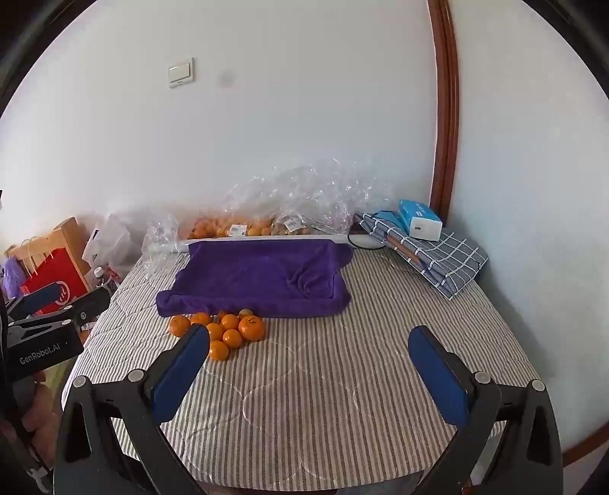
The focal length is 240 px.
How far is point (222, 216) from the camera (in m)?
0.675
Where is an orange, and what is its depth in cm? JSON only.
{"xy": [250, 327], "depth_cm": 35.0}
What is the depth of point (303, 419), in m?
0.254
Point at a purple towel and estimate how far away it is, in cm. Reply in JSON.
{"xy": [278, 279], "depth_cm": 48.4}
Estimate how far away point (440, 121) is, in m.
0.561
